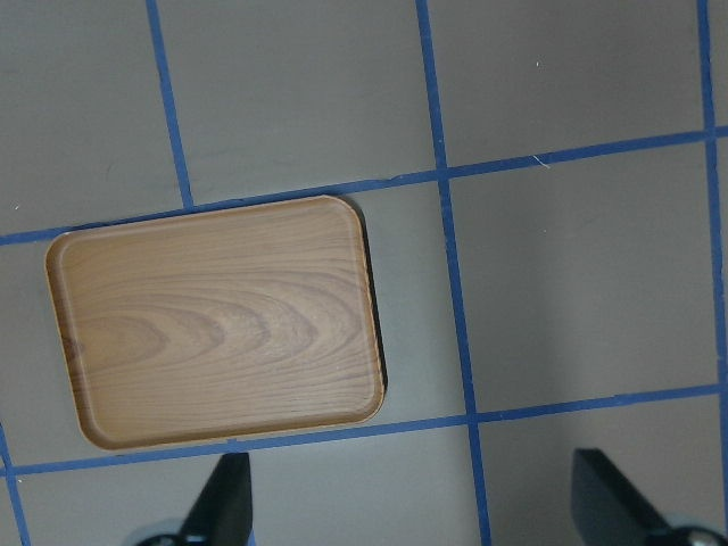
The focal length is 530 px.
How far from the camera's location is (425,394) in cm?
52.2

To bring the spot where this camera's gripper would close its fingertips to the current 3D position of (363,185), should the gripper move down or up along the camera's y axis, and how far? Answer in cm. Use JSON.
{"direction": "up", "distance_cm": 14.1}

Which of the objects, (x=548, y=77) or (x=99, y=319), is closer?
(x=548, y=77)

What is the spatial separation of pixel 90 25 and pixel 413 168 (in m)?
0.328

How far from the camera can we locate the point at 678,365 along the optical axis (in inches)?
19.95

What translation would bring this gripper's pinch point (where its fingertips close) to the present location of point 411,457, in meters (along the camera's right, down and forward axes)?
(0.032, 0.127, 0.371)

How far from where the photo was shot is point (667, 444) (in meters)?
0.518

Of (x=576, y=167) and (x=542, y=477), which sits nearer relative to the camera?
(x=576, y=167)

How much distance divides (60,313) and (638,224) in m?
0.564

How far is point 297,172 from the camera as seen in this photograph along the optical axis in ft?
1.634

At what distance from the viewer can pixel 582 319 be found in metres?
0.505

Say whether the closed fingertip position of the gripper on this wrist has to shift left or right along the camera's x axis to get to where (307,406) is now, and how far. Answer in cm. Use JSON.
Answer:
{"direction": "left", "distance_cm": 7.2}

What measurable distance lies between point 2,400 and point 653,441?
659 millimetres

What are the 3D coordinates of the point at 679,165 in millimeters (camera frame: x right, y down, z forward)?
(286, -100, 482)

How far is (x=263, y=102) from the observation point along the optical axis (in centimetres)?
49.1

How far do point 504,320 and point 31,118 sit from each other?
49.3 cm

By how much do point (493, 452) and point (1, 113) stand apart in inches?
22.86

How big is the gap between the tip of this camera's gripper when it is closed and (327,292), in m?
0.356

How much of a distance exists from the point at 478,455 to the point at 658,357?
19.8cm

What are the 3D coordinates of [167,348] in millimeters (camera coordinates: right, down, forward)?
(-198, 73, 525)

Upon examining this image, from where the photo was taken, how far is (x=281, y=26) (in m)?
0.481

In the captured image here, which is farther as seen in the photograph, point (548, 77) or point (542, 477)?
point (542, 477)

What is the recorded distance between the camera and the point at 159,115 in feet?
1.630

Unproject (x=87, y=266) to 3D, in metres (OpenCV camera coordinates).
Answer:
(-0.275, -0.008, 0.518)

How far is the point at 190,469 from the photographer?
54.3cm
